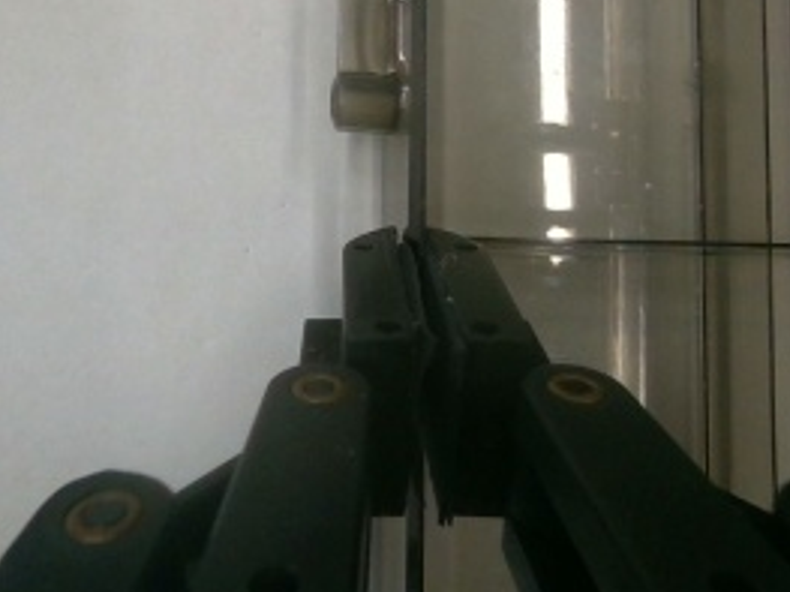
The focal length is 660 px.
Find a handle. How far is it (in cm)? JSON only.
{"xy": [370, 34], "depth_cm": 11.0}
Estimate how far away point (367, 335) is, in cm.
7.3
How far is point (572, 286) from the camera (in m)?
0.130
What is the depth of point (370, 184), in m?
0.126
